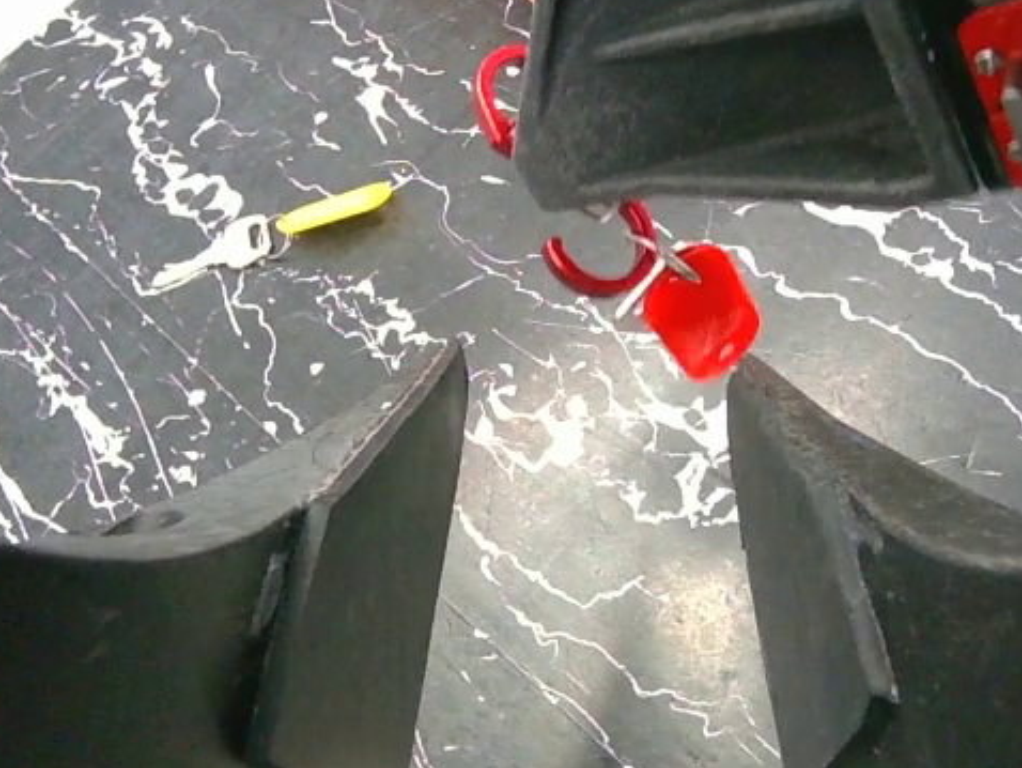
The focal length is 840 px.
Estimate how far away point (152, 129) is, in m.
0.397
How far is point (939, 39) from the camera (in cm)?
7.7
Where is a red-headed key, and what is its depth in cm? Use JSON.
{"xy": [702, 311], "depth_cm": 16.3}
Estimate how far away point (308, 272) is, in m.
0.341
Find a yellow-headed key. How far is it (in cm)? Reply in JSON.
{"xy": [334, 208], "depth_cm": 34.1}
